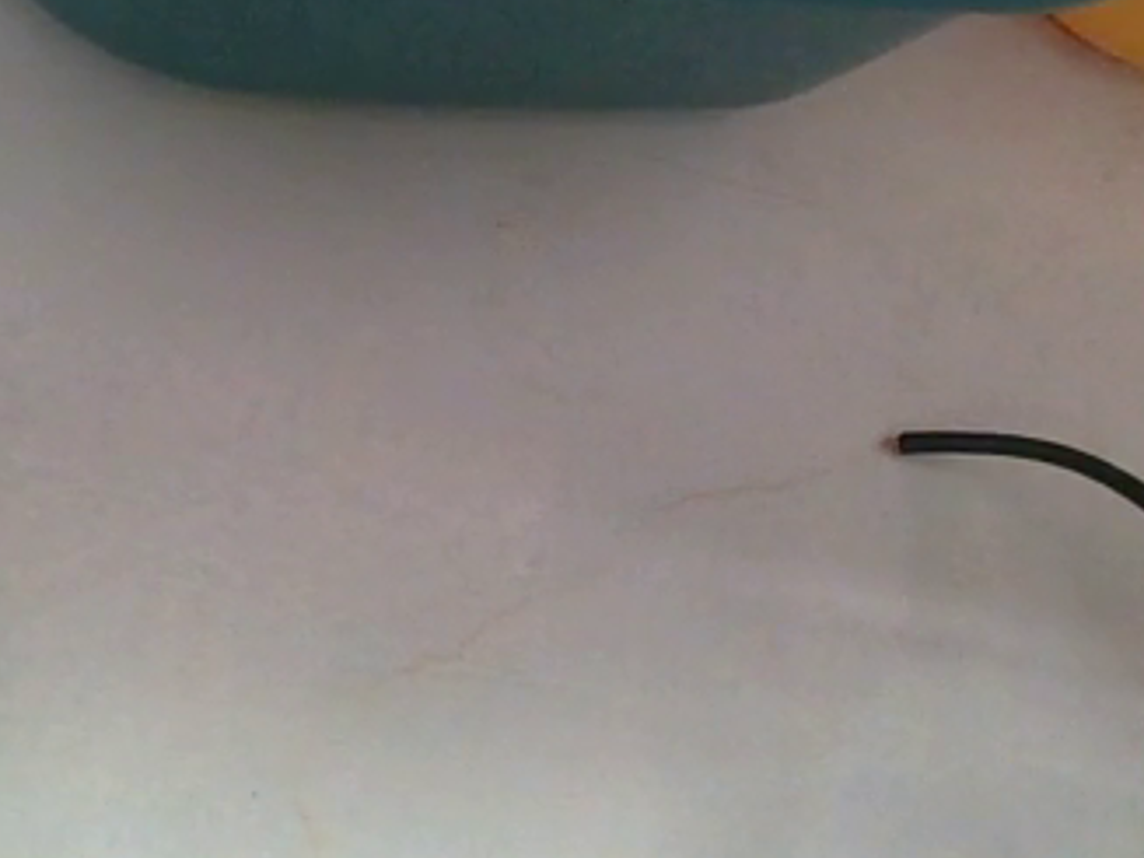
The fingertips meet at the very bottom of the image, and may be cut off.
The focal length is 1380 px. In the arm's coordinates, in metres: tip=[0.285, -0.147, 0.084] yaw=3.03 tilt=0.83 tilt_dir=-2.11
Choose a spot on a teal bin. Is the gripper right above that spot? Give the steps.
Teal bin: pixel (376, 1)
Where the gripper would land: (209, 788)
Offset right in the image: about 0.001 m
Offset up in the image: about 0.075 m
Image right, in the arm's axes = (cos(yaw), sin(yaw)) = (cos(3.03), sin(3.03)) = (-0.994, 0.111)
Image up, in the arm's axes = (-sin(yaw), cos(yaw)) = (-0.111, -0.994)
Move = offset right * image right + offset up * image up = 0.001 * (-0.994, 0.111) + 0.075 * (-0.111, -0.994) = (-0.009, -0.074) m
New position = tip + move = (0.285, -0.147) + (-0.009, -0.074) = (0.276, -0.221) m
Length of the move = sqrt((-0.009)^2 + (-0.074)^2) = 0.075 m
Lined up (within 0.02 m)? 0.075 >= 0.02, so no
